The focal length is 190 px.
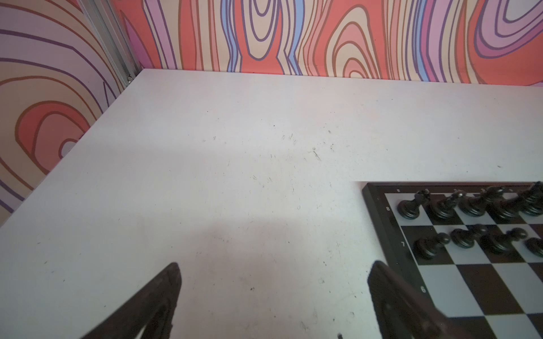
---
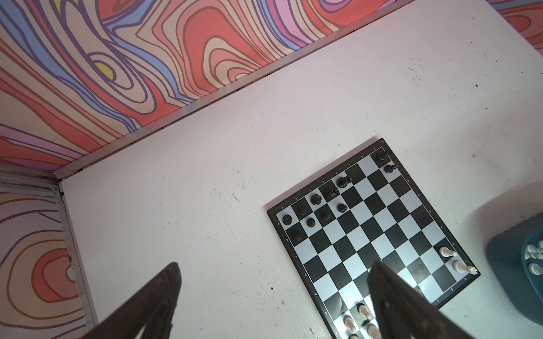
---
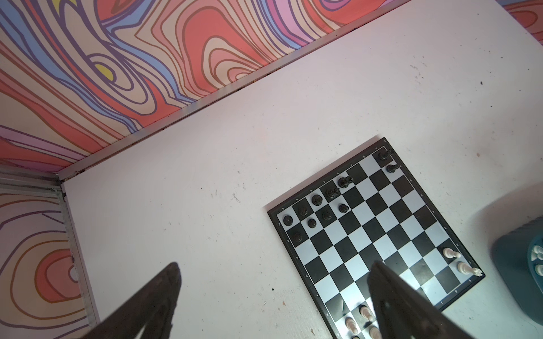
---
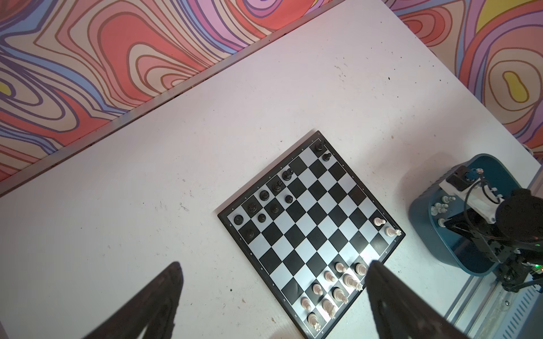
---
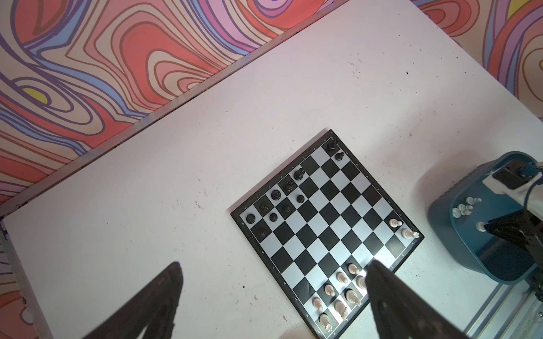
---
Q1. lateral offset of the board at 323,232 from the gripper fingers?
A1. Close to 103 millimetres to the right.

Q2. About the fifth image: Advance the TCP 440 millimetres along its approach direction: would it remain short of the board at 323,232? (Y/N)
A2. N

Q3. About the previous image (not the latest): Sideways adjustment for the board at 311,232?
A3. Roughly 81 millimetres to the right for the board at 311,232.

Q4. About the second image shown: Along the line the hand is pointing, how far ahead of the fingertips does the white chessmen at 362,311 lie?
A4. The white chessmen at 362,311: 121 millimetres.

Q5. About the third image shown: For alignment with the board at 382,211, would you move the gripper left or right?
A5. The board at 382,211? right.

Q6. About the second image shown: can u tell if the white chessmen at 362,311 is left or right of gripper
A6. My answer: right.

